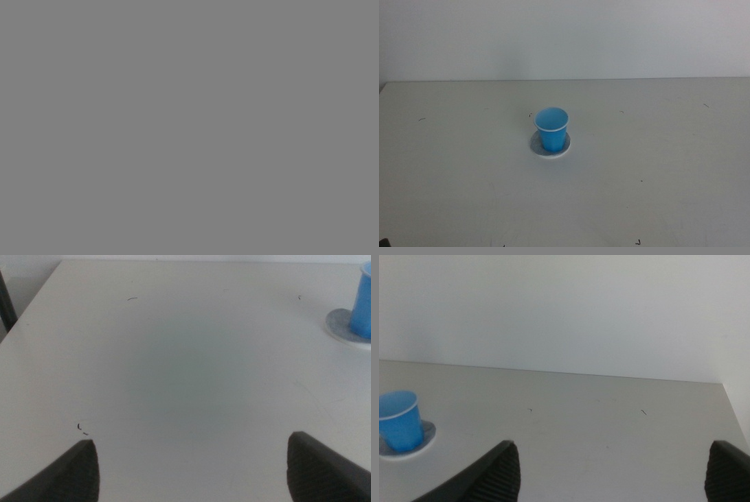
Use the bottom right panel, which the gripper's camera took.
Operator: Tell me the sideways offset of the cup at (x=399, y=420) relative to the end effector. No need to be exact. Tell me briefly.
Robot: 0.29 metres left, approximately.
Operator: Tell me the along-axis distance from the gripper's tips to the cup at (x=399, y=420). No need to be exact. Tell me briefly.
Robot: 0.29 metres or so.
